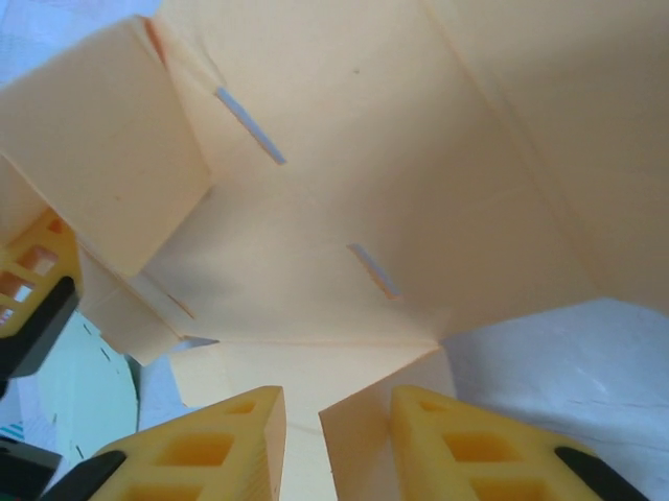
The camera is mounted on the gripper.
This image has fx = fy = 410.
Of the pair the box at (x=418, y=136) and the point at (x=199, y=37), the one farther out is the point at (x=199, y=37).
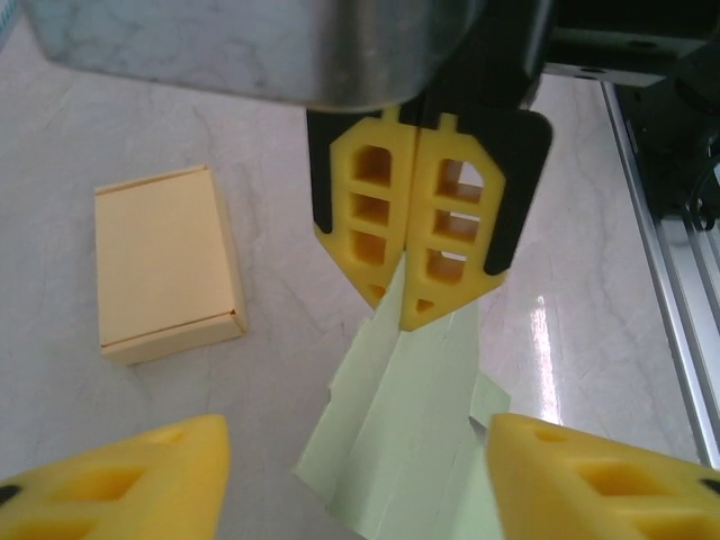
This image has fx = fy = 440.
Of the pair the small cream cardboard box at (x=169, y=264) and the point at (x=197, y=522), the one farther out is the small cream cardboard box at (x=169, y=264).
